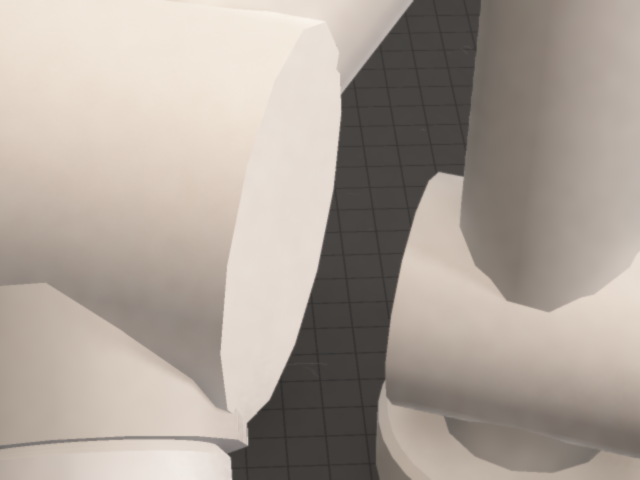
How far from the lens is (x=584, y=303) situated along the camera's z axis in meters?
0.80

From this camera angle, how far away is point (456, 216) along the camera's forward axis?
81.8 centimetres

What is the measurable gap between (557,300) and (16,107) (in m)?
0.38

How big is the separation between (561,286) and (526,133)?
0.07 metres

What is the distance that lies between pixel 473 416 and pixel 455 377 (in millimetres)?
29

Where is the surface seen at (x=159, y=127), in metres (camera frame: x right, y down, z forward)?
(-0.037, -0.026, 0.454)

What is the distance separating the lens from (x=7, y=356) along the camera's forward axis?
1.518ft

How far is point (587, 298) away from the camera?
0.80 meters

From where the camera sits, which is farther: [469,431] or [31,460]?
[469,431]

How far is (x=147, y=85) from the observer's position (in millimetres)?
459

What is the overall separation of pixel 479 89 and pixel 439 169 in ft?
1.01

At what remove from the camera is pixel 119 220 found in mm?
453

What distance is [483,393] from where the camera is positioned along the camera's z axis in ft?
2.68

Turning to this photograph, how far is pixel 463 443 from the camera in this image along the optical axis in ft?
2.84

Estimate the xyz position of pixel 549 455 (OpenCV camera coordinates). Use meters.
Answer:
(0.098, 0.092, 0.847)

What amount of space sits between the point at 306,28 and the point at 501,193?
311 mm

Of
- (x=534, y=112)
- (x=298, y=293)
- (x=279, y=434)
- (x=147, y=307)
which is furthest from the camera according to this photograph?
(x=279, y=434)

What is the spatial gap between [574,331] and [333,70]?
307 mm

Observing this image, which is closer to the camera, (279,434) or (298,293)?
(298,293)

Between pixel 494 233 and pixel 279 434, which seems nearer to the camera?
pixel 494 233

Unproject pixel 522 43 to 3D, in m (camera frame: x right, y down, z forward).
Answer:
(0.075, -0.073, 0.736)

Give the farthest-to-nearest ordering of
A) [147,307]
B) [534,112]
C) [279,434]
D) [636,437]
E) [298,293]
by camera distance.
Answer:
[279,434] → [636,437] → [534,112] → [298,293] → [147,307]

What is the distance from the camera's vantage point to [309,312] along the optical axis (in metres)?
0.98
